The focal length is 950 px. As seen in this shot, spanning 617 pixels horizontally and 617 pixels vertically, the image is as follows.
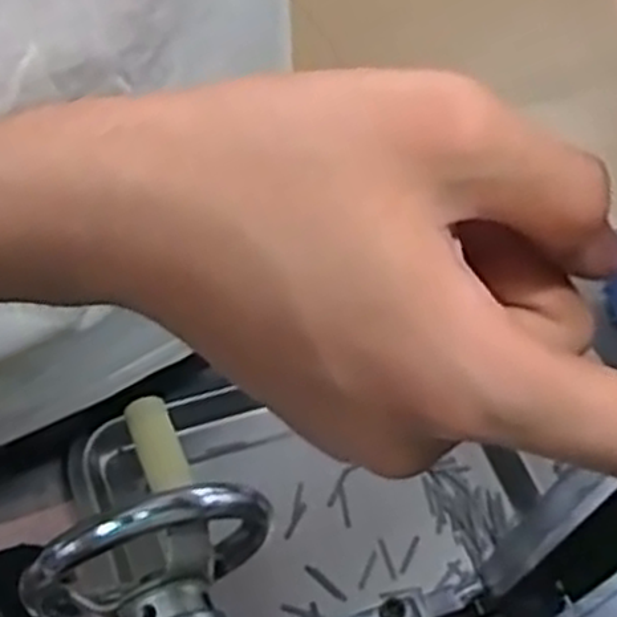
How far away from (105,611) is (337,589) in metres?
0.174

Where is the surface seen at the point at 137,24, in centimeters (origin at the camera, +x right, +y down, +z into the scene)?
(-4.8, -7.8, 26.1)

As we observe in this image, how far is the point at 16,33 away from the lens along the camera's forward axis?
24.9 centimetres

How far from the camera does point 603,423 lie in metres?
0.198

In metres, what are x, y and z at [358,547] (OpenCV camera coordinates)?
(0.026, 0.134, 0.533)

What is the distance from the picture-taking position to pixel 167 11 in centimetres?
26.7

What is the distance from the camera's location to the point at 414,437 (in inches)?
7.83

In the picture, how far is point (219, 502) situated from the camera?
0.386 meters

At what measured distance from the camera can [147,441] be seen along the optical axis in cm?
46.0

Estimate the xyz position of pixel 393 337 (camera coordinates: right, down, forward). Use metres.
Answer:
(0.016, 0.006, 0.190)

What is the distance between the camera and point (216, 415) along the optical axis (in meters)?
0.574

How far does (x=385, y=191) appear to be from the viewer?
0.190 meters

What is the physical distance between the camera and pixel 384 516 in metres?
0.543
